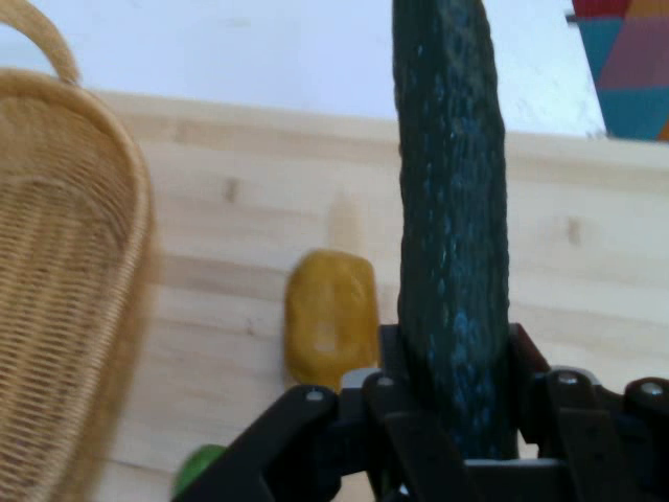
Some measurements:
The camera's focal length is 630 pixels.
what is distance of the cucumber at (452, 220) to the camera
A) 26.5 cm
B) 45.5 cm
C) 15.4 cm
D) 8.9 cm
C
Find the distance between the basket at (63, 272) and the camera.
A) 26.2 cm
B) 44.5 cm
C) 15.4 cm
B
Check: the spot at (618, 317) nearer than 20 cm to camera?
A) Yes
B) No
B
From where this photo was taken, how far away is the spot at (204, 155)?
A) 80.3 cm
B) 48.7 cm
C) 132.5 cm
B
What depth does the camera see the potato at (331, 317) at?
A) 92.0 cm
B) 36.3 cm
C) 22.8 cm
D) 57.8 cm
B
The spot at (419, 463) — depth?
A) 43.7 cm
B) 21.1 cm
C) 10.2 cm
C
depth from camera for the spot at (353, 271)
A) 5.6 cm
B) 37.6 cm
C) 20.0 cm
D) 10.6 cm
B
